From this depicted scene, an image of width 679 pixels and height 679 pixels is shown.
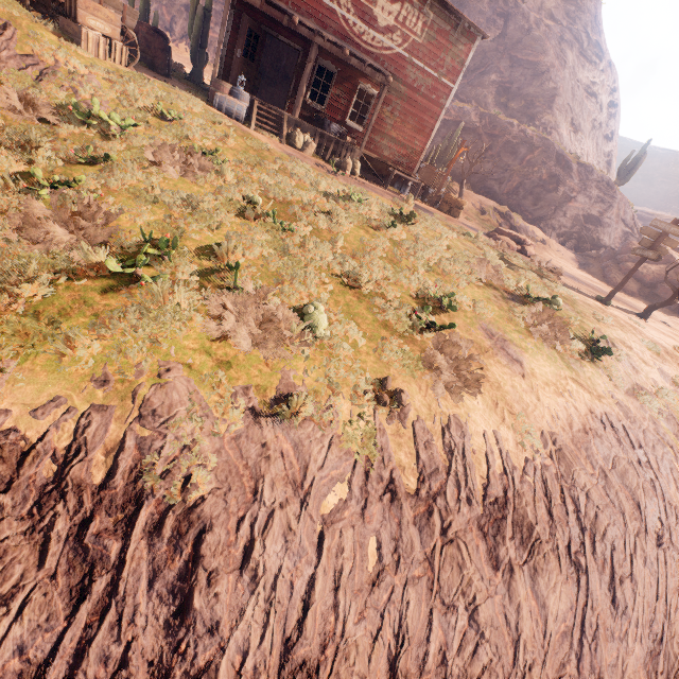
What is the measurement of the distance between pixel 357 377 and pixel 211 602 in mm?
3146

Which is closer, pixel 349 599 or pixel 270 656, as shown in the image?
pixel 270 656

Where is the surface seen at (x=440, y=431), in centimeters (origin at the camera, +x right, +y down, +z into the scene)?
(159, 144, 533)

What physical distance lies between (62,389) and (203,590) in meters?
2.61

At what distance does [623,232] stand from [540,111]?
1628 cm

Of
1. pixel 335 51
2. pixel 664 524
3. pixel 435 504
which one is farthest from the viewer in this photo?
pixel 335 51

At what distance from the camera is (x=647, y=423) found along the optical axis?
802 cm

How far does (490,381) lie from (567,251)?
24013mm

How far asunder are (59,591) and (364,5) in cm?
1915

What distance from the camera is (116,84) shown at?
8.59 meters

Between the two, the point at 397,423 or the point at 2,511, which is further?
the point at 397,423

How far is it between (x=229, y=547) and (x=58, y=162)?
7.37 meters

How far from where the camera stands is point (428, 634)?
14.1ft

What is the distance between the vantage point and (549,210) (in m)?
28.1

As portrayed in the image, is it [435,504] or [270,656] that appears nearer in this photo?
[270,656]

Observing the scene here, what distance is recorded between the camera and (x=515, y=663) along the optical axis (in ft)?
15.5

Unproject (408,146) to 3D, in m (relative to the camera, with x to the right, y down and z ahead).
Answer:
(3.51, -9.71, 17.12)

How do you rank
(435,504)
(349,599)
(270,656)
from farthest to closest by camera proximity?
(435,504) → (349,599) → (270,656)

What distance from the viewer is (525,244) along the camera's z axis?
55.8 feet

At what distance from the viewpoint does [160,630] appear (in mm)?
3287

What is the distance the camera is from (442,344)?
20.2 feet

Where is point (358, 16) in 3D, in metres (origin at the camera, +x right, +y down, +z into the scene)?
(0.75, -13.06, 13.73)

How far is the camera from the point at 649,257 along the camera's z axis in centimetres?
1189
